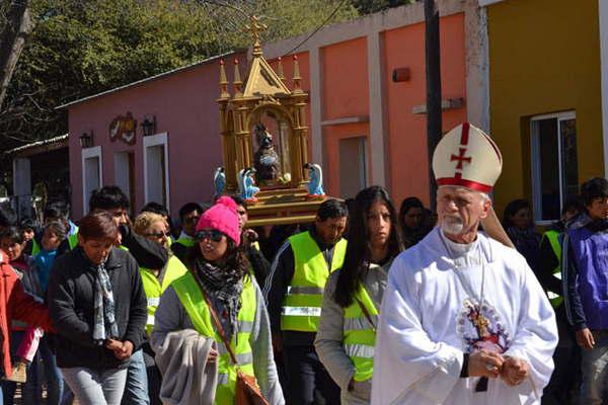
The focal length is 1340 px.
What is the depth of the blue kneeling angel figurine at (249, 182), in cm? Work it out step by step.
Endpoints: (248, 167), (249, 201)
Real span: about 34.5 cm
Span in the image = sqrt((249 - 248)^2 + (201 - 167)^2) = 34 px
Distance from the camera = focal length * real span / span in the image = 1340 * 34.5 / 34 = 1359.7 cm
